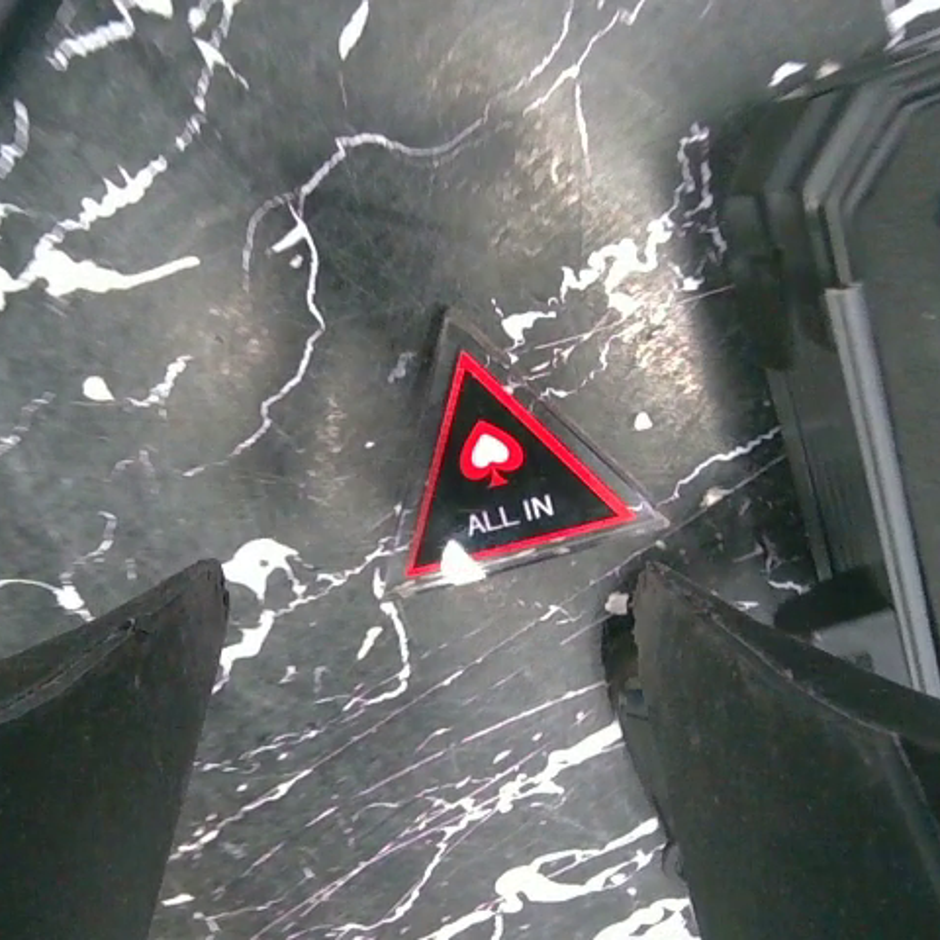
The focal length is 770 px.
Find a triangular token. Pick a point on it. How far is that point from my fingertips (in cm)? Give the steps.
Where the fingertips would meet: at (426, 580), depth ≈ 14.9 cm
Triangular token: at (514, 490), depth ≈ 17.8 cm
Ahead = object depth − fingertip depth = 17.8 − 14.9 = 2.9 cm
Right of the fingertips ≈ 2.0 cm
Down from the fingertips ≈ -1.7 cm
Distance = √(ahead² + right² + down²) = √(2.9² + 2.0² + (-1.7)²) = 3.9 cm
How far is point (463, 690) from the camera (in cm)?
20.7
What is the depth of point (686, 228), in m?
0.162
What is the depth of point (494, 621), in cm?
19.9
